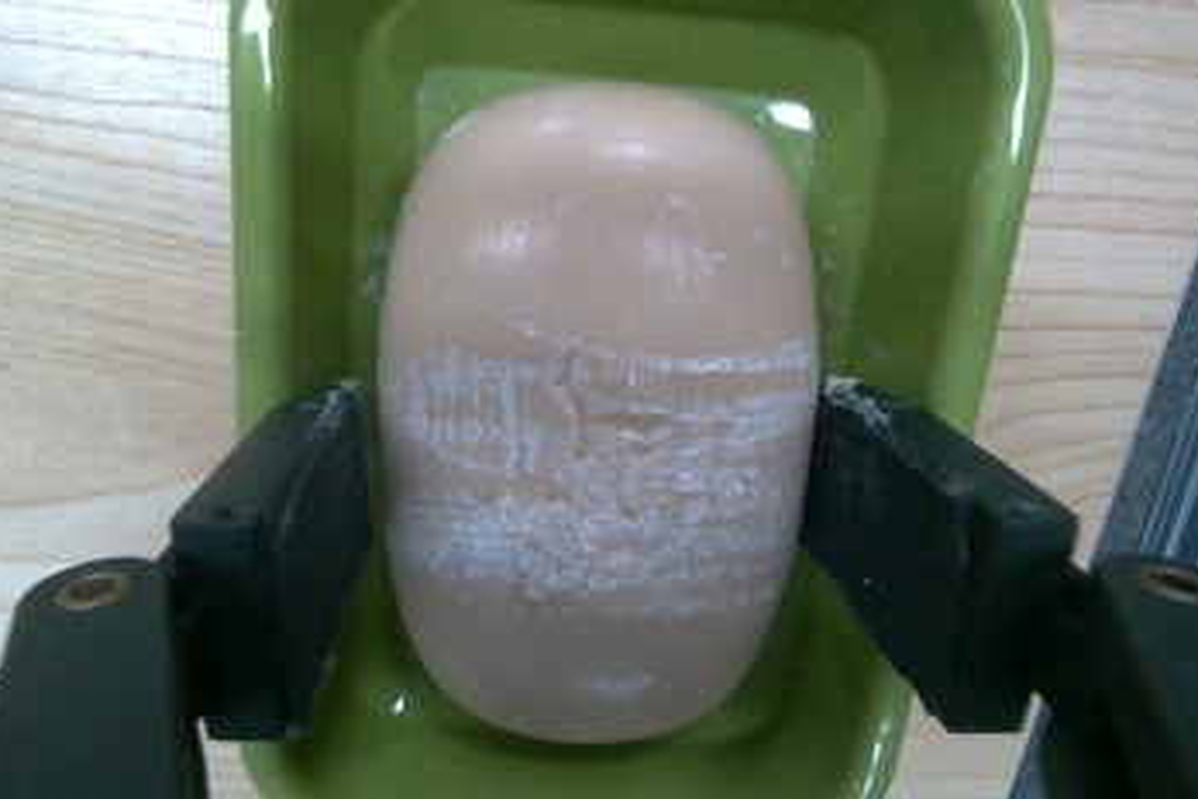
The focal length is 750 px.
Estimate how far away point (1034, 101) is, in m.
0.09
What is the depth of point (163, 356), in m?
0.12
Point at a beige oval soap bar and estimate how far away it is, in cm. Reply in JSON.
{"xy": [600, 318], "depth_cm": 7.1}
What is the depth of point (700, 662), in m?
0.08
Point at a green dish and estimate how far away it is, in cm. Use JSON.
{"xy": [889, 91], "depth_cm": 9.2}
